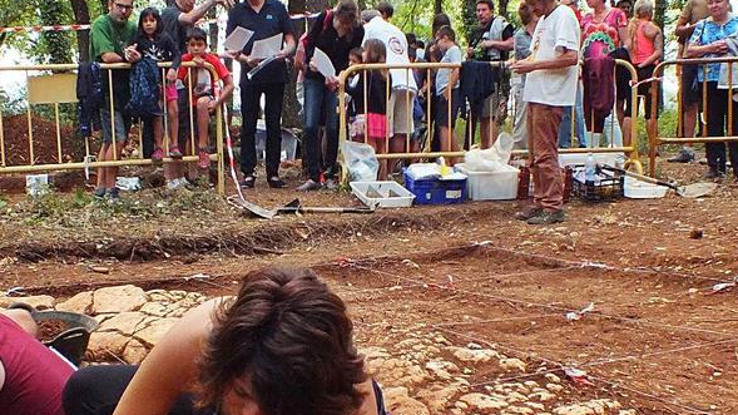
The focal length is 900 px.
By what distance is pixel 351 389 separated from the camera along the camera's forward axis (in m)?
1.50

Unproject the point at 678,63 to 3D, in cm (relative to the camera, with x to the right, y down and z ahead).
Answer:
(261, -121, 788)

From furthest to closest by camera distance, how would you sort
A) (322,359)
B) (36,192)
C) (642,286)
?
(36,192) → (642,286) → (322,359)

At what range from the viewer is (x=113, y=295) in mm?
4614

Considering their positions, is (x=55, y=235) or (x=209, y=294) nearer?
(x=209, y=294)

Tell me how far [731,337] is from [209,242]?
3698 mm

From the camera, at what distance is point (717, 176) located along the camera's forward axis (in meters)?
8.52

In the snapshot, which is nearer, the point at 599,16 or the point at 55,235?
the point at 55,235

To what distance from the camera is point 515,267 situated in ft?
18.8

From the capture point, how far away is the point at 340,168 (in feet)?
27.4

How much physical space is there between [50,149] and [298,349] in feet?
36.9

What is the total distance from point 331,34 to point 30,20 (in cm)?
783

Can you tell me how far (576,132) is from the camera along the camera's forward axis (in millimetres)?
9002

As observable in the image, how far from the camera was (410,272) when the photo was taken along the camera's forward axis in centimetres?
574

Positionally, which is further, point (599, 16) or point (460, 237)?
point (599, 16)

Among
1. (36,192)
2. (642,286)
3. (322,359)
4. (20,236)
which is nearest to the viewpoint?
(322,359)

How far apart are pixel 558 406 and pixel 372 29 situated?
570 centimetres

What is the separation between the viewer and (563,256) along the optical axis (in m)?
5.86

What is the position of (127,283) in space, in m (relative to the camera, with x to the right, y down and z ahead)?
(-1.48, 0.47, 5.37)

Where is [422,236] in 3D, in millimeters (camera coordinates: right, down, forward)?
(402, 223, 6829)

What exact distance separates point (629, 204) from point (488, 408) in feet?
15.4

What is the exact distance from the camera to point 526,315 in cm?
444

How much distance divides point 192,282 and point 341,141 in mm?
2954
